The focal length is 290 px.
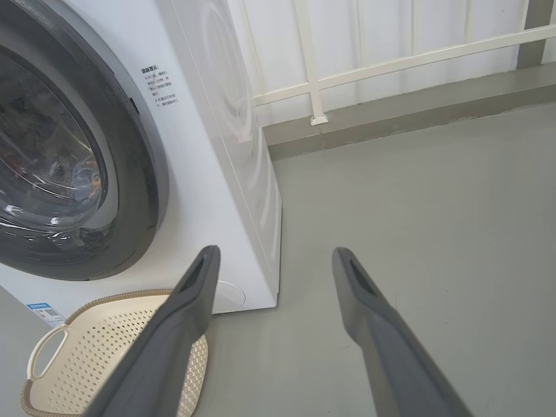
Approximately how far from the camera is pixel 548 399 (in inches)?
13.47

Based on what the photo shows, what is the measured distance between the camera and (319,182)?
2.990 feet

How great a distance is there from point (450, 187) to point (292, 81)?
640 mm

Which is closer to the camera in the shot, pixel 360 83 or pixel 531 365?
pixel 531 365

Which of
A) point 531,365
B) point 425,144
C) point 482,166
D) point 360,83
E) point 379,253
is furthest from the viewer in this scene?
point 360,83

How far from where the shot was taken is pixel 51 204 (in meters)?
0.475

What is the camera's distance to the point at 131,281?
0.526m

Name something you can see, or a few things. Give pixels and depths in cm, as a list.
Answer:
- basket [71,376]: 49.4 cm
- white railing [420,59]: 99.9 cm

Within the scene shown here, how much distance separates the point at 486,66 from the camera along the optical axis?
107.3cm

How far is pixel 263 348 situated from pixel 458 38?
116.5 centimetres

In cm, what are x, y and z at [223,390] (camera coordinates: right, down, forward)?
(-9.0, 30.3, 46.4)

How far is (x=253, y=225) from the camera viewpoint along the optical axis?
490 mm

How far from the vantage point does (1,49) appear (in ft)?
0.947

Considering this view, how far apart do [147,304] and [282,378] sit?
0.938ft

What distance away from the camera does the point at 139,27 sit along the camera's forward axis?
0.289 meters

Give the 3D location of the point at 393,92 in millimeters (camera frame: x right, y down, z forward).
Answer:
(460, -456, 1125)

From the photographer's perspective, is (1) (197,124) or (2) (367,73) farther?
(2) (367,73)

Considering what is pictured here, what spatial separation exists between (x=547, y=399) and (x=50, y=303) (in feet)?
2.841
